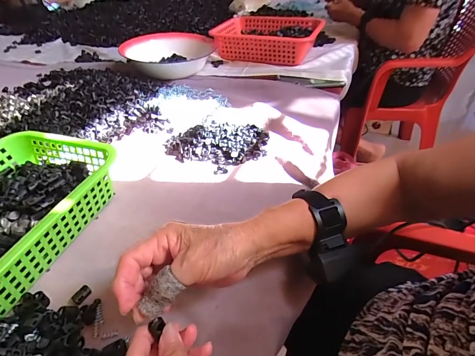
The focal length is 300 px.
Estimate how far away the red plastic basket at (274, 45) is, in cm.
90.8
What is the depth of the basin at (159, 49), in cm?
82.4
